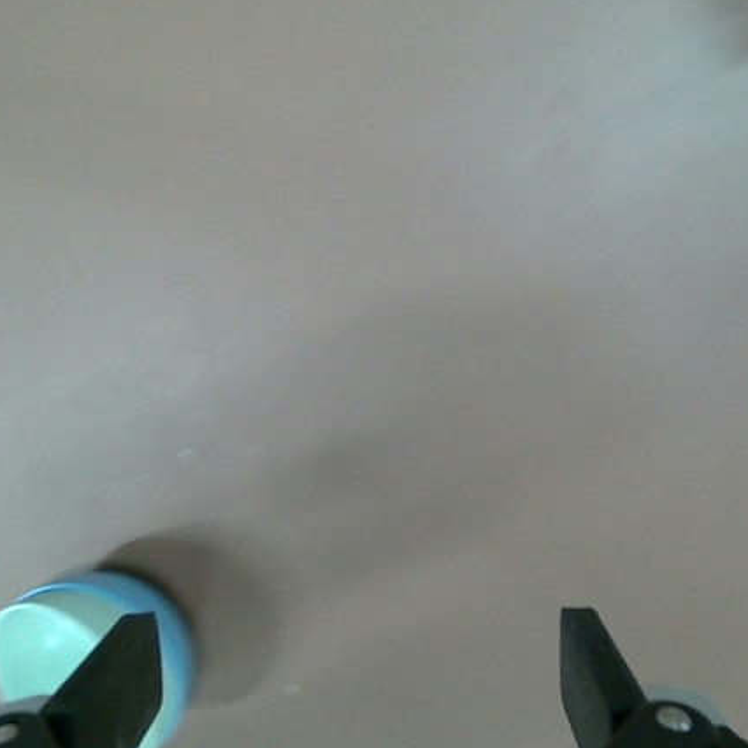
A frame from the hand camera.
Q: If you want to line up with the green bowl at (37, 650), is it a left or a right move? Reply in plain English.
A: Aligning the TCP with the green bowl at (37, 650) requires a shift to the left.
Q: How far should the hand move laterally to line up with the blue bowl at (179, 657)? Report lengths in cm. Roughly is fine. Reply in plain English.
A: The left-right offset of the blue bowl at (179, 657) with respect to the end effector is 14 centimeters left.
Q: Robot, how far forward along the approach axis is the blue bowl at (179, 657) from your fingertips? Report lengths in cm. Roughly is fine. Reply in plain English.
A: The blue bowl at (179, 657) lies ahead of the gripper tips, along the gripper axis, by 27 centimeters.
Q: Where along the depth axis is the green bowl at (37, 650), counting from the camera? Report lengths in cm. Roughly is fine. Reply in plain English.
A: The green bowl at (37, 650) appears at a camera distance of 44 centimeters.
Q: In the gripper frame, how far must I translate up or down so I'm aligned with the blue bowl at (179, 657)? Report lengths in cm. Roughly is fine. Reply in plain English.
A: On the wrist cam picture, the blue bowl at (179, 657) is away from where the fingers aim, vertically, by 16 centimeters down.
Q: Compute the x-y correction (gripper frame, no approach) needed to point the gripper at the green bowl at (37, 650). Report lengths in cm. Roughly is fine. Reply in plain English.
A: Aligning the claw with the green bowl at (37, 650) in the tool frame takes 23 centimeters left and 15 centimeters down.
